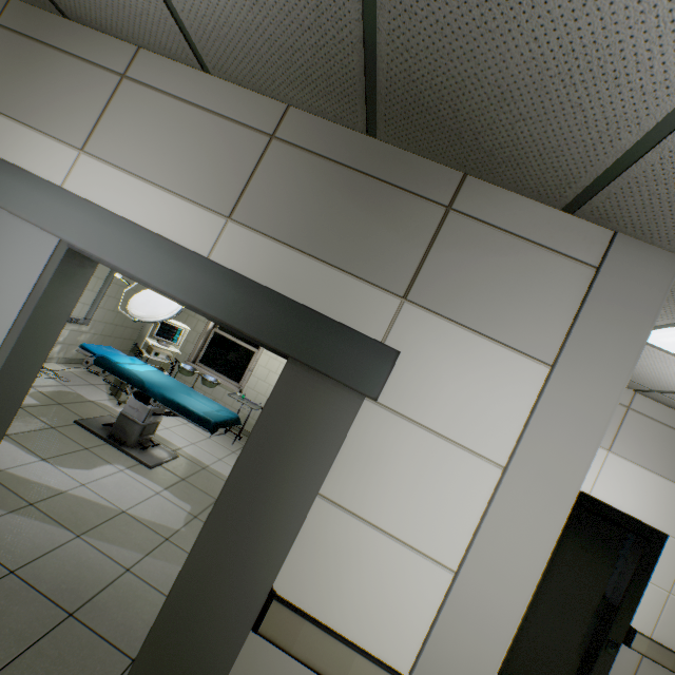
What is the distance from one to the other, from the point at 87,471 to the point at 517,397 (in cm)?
407

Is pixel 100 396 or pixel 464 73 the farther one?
pixel 100 396

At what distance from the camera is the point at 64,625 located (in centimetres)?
207

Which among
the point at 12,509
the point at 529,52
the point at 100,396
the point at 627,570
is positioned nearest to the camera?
the point at 529,52

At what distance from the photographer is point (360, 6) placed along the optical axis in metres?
1.12

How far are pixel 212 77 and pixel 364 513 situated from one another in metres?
2.42

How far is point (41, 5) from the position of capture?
2.00 metres

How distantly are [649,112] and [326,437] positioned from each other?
5.17 feet

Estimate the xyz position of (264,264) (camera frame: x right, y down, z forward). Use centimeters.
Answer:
(-37, -37, 172)

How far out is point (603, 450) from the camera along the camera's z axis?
3.53m

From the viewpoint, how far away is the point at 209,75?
6.18ft

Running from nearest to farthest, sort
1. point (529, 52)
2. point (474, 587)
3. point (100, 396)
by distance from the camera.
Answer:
point (529, 52) → point (474, 587) → point (100, 396)

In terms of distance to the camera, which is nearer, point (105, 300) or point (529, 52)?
point (529, 52)

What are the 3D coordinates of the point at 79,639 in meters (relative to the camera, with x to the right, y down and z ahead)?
(-1.55, 1.82, 2.04)

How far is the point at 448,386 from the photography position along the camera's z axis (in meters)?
1.56

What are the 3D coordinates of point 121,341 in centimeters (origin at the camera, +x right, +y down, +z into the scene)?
(-437, 7, 683)

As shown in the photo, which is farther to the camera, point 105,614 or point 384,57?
point 105,614

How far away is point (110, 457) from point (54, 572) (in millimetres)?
1711

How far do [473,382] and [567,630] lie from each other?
12.6 ft

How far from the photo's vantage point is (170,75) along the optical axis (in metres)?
1.91

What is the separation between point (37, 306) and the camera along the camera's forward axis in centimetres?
184

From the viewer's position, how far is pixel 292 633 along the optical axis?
1471mm

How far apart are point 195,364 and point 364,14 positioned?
270 inches
